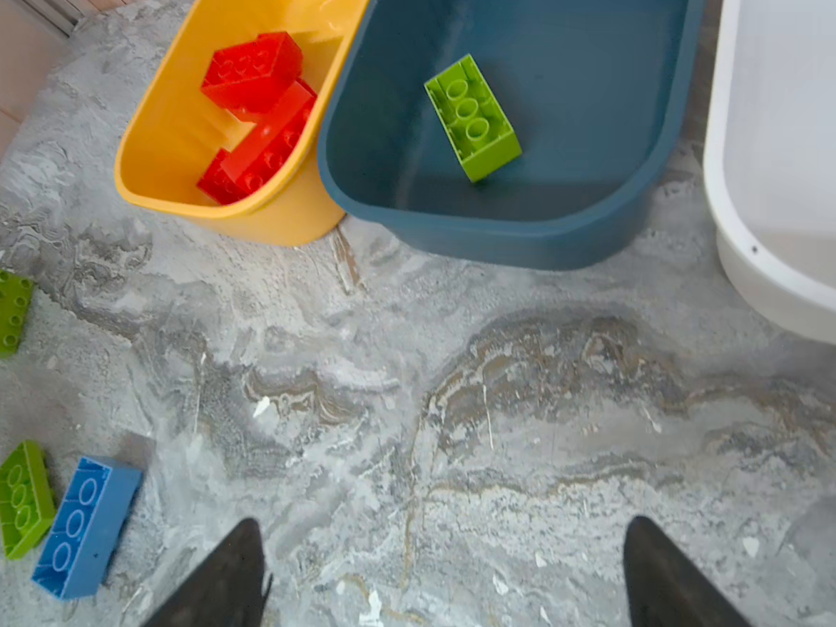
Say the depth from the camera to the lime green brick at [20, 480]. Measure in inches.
13 in
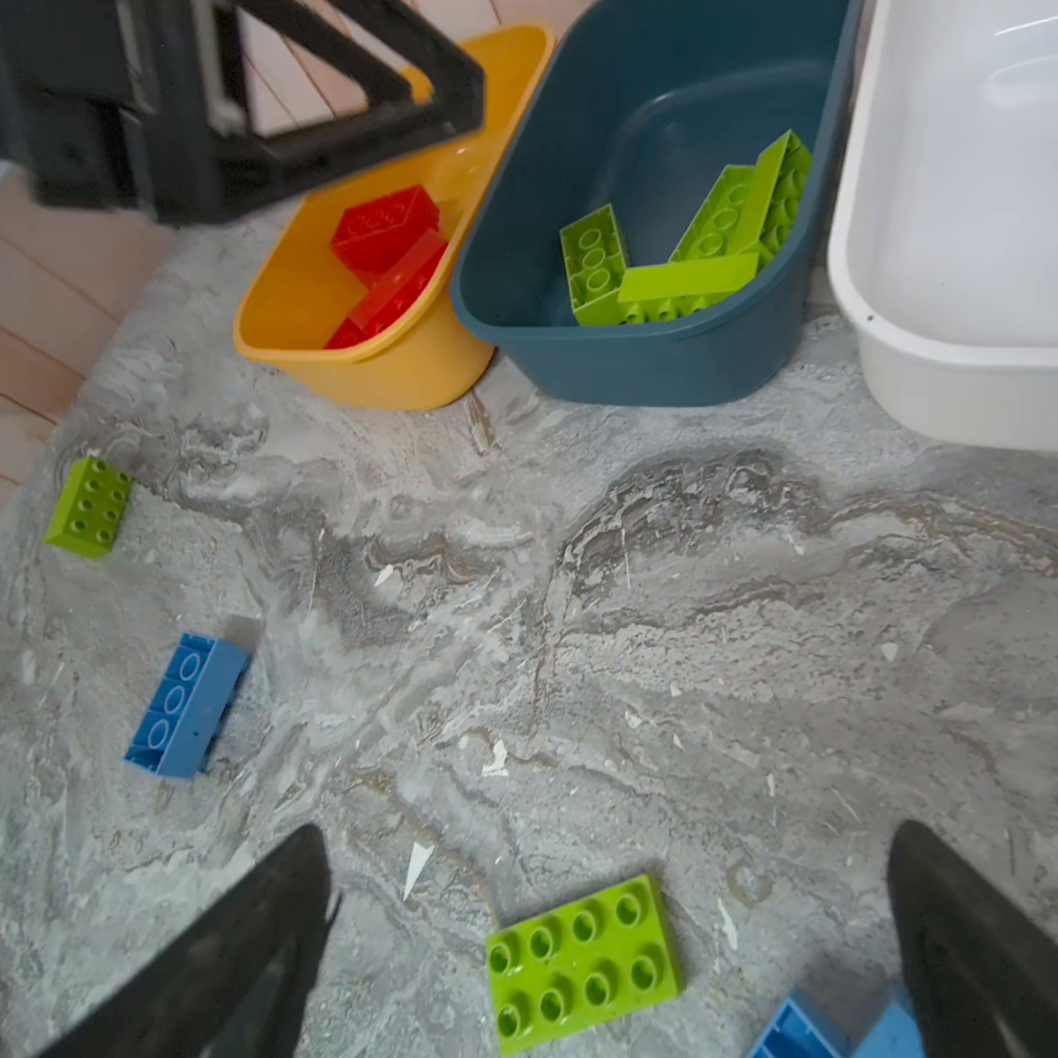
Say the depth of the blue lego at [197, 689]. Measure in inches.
12 in
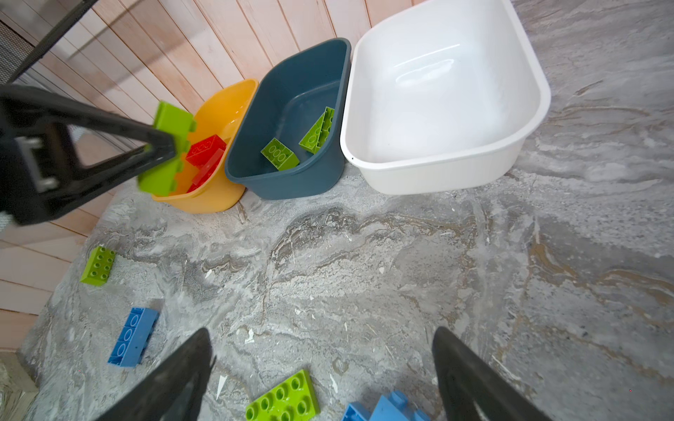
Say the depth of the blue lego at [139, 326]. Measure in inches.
12 in
